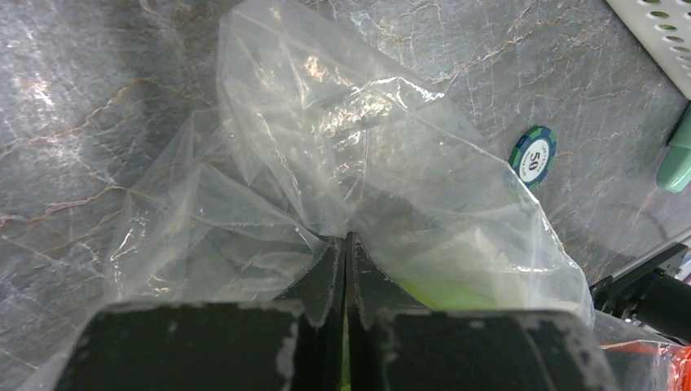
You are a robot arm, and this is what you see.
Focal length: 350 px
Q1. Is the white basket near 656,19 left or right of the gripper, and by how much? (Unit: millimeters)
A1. Right 160 millimeters

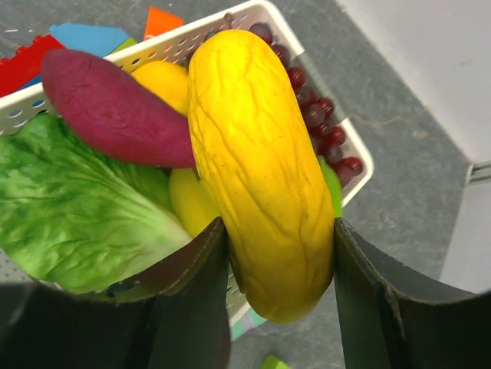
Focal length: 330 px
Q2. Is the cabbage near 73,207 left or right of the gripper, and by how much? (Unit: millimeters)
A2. Left 118 millimeters

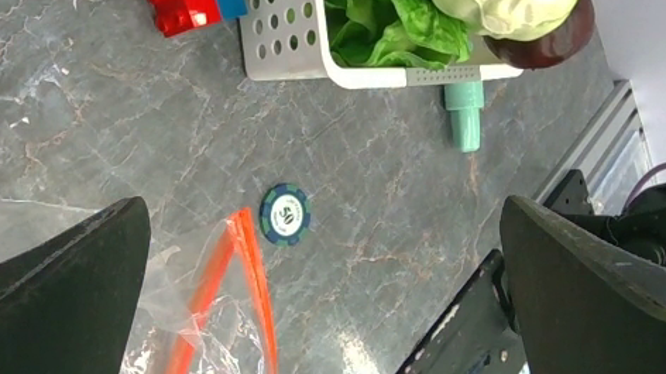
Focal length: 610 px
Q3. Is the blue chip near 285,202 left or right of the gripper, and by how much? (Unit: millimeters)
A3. Left 27 millimeters

